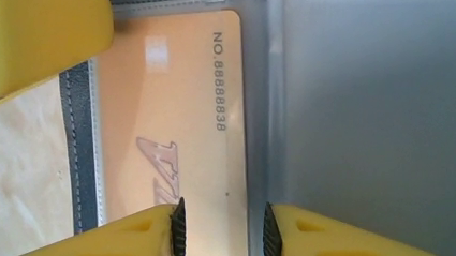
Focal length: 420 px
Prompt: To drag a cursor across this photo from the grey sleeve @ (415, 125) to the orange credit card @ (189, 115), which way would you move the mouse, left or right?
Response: Left

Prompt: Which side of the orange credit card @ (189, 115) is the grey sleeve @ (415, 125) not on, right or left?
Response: Left

